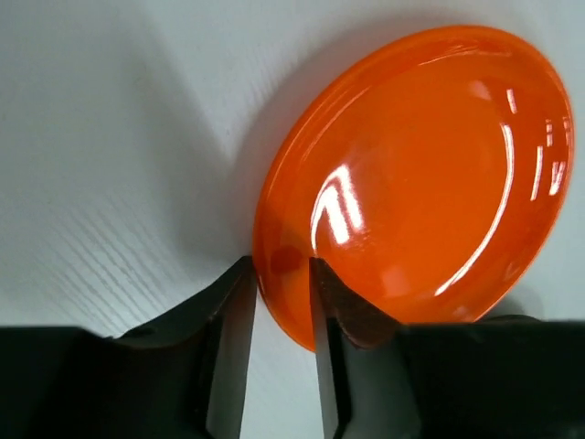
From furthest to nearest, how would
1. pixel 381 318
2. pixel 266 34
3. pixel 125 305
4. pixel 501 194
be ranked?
pixel 501 194, pixel 125 305, pixel 266 34, pixel 381 318

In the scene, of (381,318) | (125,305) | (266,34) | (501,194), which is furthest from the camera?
(501,194)

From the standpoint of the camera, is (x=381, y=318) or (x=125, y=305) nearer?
(x=381, y=318)

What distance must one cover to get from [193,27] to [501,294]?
184 millimetres

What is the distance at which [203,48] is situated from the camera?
0.360 feet

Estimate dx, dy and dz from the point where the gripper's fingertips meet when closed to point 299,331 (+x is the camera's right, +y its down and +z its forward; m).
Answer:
(0.008, 0.031, 0.008)

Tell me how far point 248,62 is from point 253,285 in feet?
0.257

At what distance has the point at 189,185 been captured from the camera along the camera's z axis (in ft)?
0.417

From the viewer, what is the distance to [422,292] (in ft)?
0.588

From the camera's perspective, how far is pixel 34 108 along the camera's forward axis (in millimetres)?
103

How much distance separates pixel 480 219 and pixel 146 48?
15.6 cm

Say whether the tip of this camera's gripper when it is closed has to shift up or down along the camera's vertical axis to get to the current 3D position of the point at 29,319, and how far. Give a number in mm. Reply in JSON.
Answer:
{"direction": "down", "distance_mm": 19}

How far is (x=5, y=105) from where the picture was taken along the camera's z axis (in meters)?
0.101

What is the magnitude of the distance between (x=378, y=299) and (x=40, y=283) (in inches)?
5.47

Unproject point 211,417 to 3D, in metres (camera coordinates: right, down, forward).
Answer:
(-0.017, 0.039, 0.072)

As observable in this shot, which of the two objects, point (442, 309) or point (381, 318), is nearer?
point (381, 318)

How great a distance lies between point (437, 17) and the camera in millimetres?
128

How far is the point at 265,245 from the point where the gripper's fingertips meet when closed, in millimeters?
15

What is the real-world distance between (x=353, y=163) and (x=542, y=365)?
0.110m

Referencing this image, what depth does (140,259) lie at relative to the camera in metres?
0.134

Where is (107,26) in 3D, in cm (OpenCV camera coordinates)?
(-5.3, -5.6, 10.0)

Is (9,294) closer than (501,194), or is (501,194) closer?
(9,294)

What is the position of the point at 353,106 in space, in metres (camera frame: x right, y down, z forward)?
(0.020, -0.041, 0.125)

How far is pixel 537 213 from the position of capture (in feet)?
0.559

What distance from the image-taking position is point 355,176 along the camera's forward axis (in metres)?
0.139

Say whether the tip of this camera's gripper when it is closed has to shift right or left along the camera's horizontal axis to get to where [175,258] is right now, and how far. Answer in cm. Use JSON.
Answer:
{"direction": "left", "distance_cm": 4.1}

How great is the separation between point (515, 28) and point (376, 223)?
3.69 inches
